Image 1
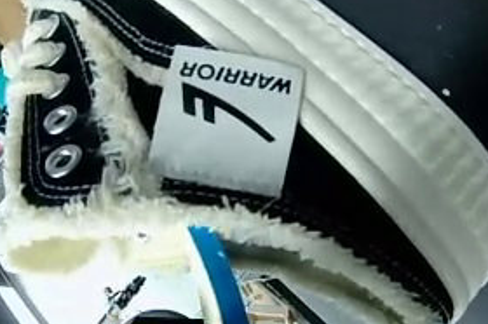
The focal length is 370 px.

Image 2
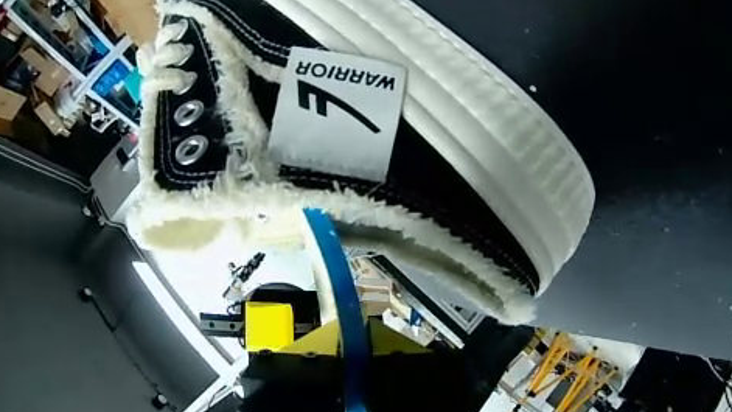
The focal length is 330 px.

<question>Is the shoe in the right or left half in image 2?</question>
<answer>Right.</answer>
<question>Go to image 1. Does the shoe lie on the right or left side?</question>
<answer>Right.</answer>
